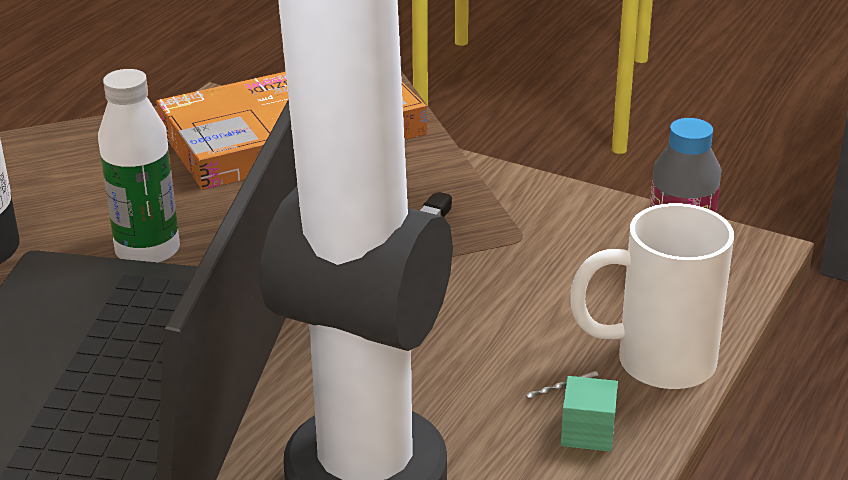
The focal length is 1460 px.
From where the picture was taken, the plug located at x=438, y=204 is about 113.6 cm away.
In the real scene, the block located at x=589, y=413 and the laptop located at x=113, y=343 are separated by 32.7 cm, point to point.
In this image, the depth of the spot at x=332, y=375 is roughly 80.9 cm.
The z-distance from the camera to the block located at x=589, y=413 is 90.5 cm.
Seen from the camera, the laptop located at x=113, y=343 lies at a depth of 99.3 cm.
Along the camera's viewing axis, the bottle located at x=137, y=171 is 105.0 cm out.
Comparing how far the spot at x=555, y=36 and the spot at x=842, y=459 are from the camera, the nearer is the spot at x=842, y=459.
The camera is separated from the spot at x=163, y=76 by 298.7 cm.
